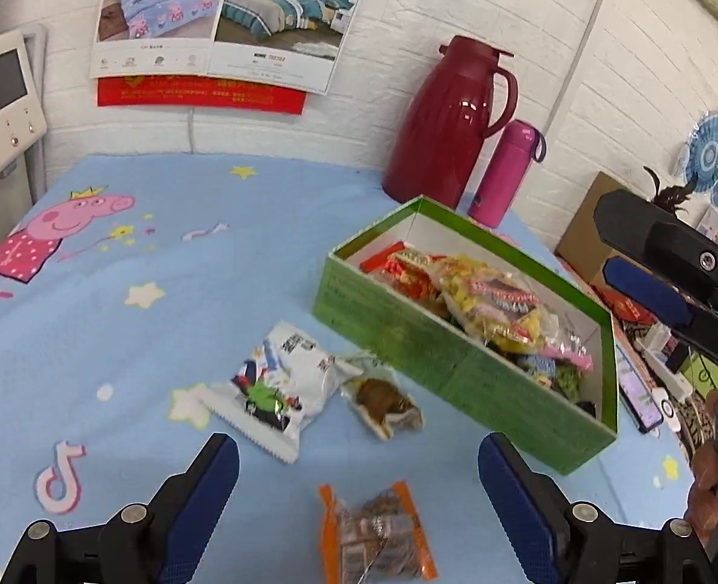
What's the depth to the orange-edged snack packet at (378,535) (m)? ~0.158 meters.
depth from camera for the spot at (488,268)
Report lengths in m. ~0.314 meters.
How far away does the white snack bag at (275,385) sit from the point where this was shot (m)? ~0.226 meters.
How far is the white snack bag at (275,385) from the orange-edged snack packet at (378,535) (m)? ~0.113 meters.
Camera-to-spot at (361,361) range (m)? ~0.298 meters.
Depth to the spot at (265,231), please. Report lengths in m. ~0.419 meters.
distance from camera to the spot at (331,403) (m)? ~0.263 meters.
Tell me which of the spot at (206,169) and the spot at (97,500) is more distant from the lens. The spot at (206,169).
